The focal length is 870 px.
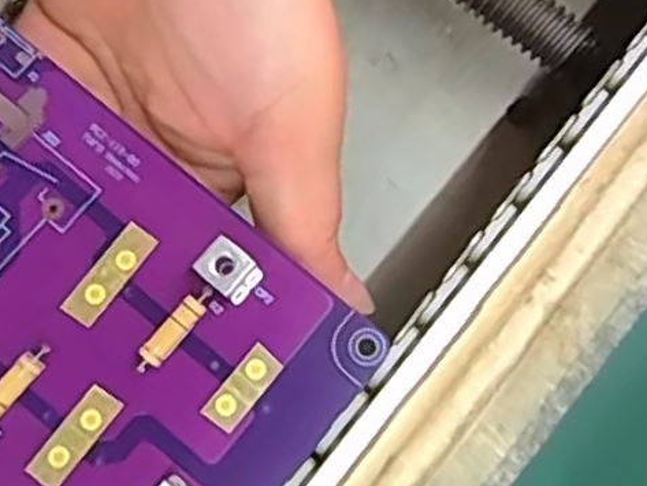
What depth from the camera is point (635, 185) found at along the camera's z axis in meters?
0.191

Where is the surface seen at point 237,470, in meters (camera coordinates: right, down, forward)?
(-0.019, 0.049, 0.192)

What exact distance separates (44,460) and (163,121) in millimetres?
81

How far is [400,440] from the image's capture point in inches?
7.16

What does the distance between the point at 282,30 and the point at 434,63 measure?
0.153 metres

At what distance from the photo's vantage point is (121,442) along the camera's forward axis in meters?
0.192

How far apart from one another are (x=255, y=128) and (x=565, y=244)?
2.88 inches

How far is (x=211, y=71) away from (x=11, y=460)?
95mm

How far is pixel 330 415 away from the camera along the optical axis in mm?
195

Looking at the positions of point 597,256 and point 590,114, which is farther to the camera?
point 590,114

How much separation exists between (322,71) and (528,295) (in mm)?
66

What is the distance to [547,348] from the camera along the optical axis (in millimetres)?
183

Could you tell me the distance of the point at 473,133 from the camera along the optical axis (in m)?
0.324

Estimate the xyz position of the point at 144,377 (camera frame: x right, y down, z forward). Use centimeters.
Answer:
(-3.9, 3.0, 19.5)

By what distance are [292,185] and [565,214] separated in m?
0.062

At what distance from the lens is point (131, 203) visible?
0.202 m

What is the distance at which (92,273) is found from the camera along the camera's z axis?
0.653 ft

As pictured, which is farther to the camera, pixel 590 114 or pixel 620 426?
pixel 590 114

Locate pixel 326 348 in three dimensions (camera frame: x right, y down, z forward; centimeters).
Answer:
(0.1, 2.4, 19.7)

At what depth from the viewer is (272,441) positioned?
194 mm
